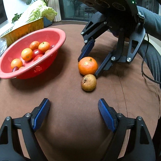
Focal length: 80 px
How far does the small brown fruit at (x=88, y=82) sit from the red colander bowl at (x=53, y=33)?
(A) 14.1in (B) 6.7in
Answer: B
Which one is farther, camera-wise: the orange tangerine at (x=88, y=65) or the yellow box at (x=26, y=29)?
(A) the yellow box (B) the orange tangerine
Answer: A
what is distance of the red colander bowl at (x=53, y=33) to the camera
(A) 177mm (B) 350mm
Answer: A
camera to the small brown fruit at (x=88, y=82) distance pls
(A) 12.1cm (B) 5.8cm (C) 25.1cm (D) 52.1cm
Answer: A
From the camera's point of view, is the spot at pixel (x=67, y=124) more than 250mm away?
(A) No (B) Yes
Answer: A
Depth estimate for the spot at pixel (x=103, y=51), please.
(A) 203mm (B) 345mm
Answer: A
